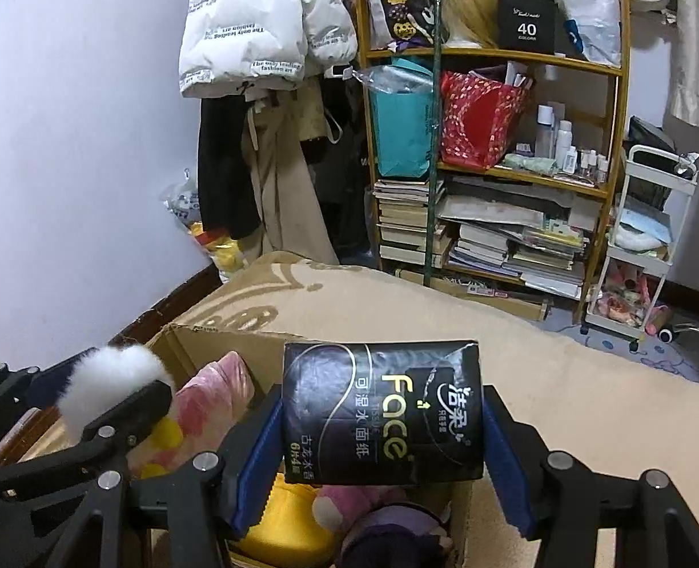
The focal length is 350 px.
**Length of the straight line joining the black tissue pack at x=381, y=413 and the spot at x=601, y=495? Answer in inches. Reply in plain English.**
Around 2.6 inches.

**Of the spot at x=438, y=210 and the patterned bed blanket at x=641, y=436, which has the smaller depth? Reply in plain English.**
The patterned bed blanket at x=641, y=436 is closest.

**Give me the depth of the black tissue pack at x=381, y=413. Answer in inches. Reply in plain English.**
Close to 3.9 inches.

